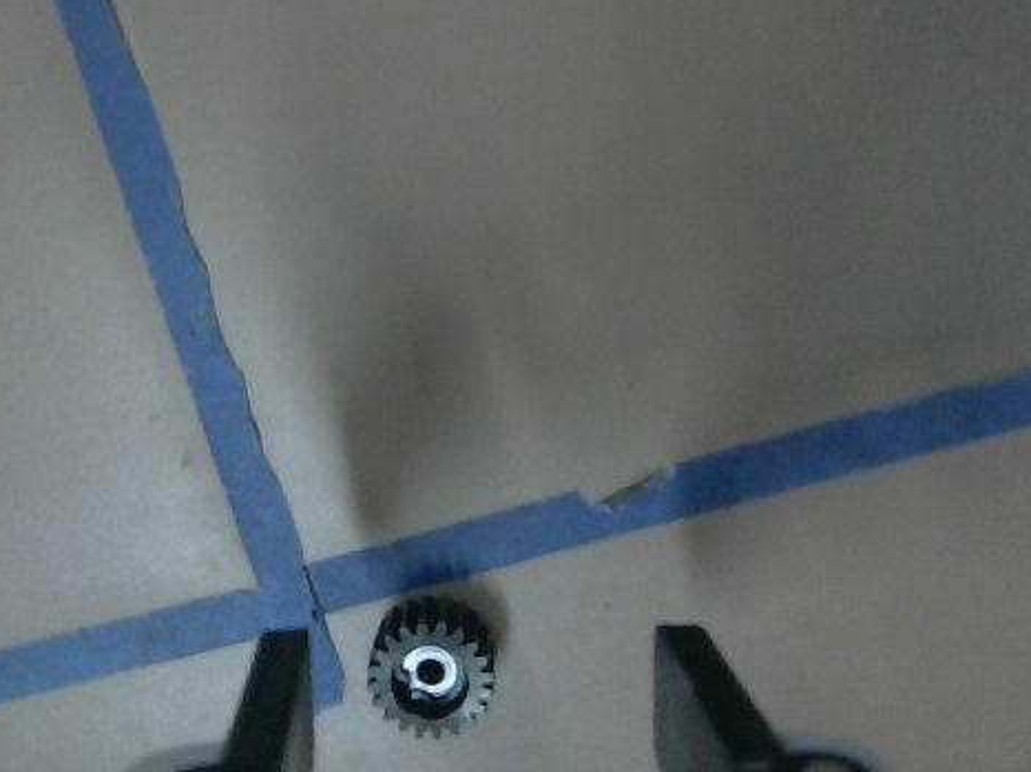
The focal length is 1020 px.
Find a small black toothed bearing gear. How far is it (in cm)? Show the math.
Location: (432, 653)
Endpoints: (424, 736), (441, 600)
Size in pixels = √((441 - 424)² + (736 - 600)²) = 137 px
Actual size ≈ 2.4 cm
Distance = focal length × actual size / size in pixels = 1020 × 2.4 / 137 = 17.9 cm
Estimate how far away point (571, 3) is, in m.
0.162
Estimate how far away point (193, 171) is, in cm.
17.1
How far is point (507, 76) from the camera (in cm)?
16.5
